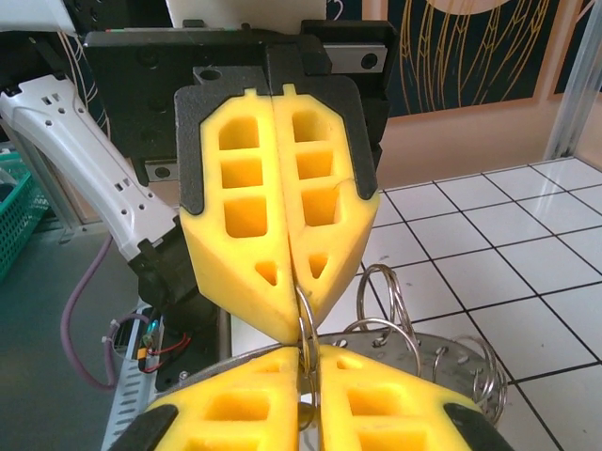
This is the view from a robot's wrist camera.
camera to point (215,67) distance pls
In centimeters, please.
~11.1 centimeters
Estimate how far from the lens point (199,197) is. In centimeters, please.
~9.1 centimeters
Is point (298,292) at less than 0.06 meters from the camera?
No
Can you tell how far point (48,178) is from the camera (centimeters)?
~64.9 centimeters
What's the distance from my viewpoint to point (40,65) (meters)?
~0.360 meters
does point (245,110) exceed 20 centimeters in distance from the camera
No
